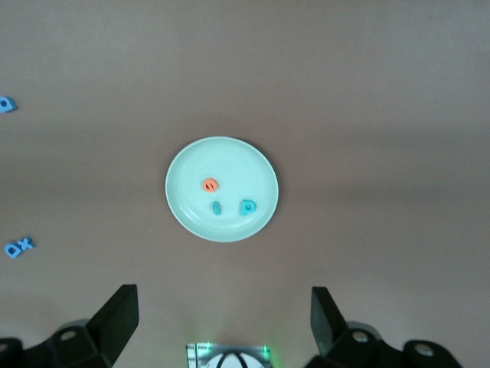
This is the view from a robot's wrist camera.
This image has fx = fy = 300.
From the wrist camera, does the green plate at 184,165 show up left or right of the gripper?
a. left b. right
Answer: a.
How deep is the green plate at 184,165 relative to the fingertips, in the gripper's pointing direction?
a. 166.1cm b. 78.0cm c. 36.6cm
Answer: c.
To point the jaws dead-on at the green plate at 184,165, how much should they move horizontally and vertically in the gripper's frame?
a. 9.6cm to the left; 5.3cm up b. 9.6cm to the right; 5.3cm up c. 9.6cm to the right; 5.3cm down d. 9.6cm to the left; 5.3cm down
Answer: a.
